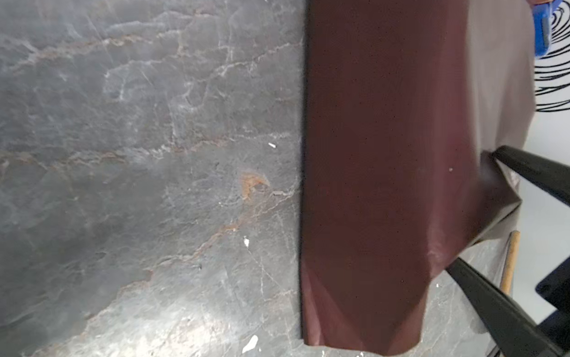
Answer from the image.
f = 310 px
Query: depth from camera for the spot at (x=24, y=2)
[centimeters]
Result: 9.5 centimeters
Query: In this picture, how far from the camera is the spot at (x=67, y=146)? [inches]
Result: 4.0 inches
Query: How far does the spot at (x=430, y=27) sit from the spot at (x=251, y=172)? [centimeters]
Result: 10.2 centimeters
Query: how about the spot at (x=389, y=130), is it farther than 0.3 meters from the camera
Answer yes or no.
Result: no
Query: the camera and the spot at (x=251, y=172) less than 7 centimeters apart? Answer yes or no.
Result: no
